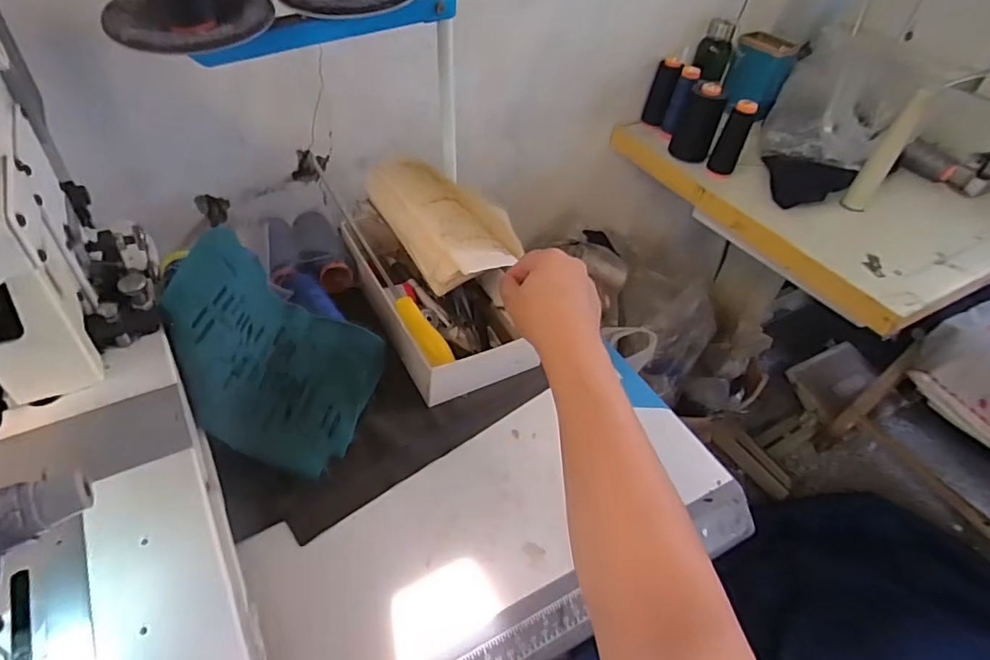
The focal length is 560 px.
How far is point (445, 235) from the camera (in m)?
0.604
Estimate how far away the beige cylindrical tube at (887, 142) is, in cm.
80.2
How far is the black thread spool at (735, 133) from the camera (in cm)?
85.4
